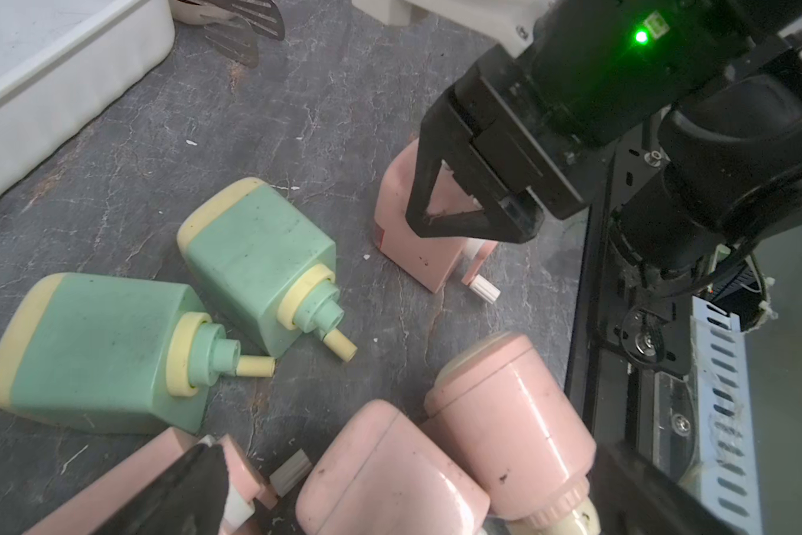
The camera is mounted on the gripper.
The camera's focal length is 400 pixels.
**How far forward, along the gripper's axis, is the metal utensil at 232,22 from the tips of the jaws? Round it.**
33 cm ahead.

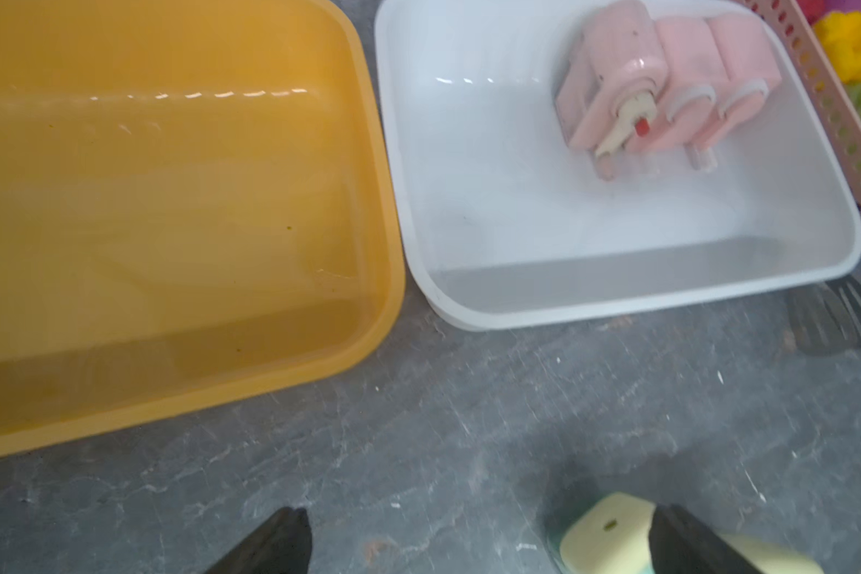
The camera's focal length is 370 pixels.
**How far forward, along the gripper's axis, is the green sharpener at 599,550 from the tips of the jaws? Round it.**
6 cm ahead.

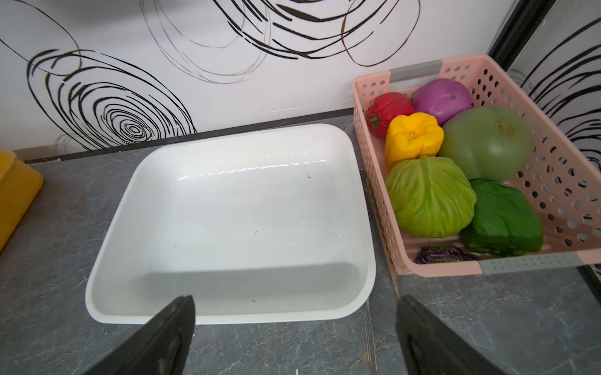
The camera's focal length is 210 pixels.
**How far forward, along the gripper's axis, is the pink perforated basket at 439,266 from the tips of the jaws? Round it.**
8 cm ahead.

